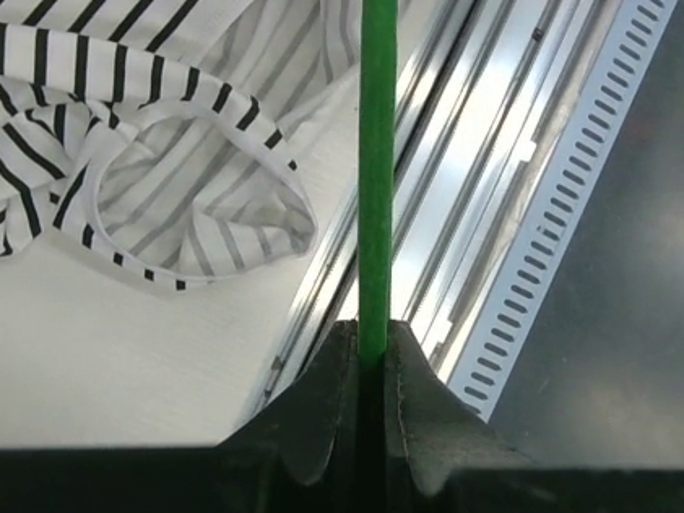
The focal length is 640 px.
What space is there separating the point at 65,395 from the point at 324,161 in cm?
21.6

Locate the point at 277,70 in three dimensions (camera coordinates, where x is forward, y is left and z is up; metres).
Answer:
(0.403, 0.041, 0.118)

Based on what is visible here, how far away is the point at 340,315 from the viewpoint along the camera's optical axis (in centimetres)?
41.9

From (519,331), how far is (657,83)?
208 mm

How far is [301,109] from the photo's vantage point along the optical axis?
1.337ft

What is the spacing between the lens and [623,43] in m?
0.443

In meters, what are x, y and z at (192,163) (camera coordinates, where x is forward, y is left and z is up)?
(0.397, 0.092, 0.058)

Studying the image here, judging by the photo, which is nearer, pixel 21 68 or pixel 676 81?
pixel 21 68

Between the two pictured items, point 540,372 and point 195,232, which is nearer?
point 195,232

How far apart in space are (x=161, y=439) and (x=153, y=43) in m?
0.241

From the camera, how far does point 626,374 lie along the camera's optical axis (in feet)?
1.502

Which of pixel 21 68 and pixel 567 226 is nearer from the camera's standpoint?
pixel 21 68

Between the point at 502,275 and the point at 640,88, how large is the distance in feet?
0.560

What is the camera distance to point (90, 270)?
392 millimetres

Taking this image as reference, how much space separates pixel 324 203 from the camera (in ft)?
1.361

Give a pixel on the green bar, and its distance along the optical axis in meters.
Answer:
(374, 120), 0.113 meters

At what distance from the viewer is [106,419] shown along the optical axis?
39.8 centimetres

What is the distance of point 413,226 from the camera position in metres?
0.425
